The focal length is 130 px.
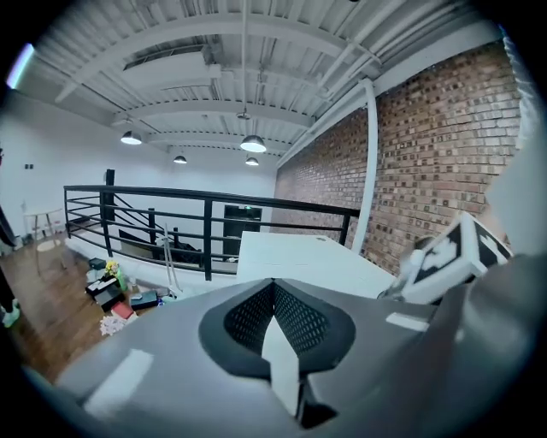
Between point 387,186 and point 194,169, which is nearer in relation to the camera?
point 387,186

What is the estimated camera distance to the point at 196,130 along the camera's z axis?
361.5cm

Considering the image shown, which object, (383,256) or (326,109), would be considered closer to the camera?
(383,256)

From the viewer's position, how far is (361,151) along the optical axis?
4.280ft

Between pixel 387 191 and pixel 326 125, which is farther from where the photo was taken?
pixel 326 125

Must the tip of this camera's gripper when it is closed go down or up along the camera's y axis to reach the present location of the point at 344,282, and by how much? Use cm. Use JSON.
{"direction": "down", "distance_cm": 16.3}

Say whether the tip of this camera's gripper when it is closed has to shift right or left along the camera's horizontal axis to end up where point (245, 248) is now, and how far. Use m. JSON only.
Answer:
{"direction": "left", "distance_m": 0.128}

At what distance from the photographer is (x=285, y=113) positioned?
2435mm

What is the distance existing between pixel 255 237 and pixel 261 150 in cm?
227.4

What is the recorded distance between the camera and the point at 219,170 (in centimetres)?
551.4

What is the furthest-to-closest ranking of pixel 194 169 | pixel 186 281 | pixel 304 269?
pixel 194 169 → pixel 186 281 → pixel 304 269

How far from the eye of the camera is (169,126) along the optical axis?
3.087 metres

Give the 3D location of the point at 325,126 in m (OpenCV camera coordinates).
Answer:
(0.999, -1.726, 2.075)

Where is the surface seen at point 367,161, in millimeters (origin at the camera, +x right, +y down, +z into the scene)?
(1092, -640, 1236)

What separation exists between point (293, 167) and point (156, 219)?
5648 mm

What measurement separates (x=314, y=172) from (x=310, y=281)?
8.252ft

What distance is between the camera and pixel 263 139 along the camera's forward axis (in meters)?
4.276

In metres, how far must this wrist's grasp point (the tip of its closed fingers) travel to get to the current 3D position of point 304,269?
0.369

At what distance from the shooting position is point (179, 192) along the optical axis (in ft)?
3.173

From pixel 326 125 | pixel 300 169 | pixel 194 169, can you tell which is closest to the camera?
pixel 326 125

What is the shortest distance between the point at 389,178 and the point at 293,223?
2654mm

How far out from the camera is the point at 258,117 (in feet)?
7.923

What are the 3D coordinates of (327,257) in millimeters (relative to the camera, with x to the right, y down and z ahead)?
(254, 189, 557)

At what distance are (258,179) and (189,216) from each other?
5169mm

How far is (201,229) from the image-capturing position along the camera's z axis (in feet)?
17.089

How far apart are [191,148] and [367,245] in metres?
7.088

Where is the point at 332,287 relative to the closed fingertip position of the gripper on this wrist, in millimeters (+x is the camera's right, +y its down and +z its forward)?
(175, 162, 235)
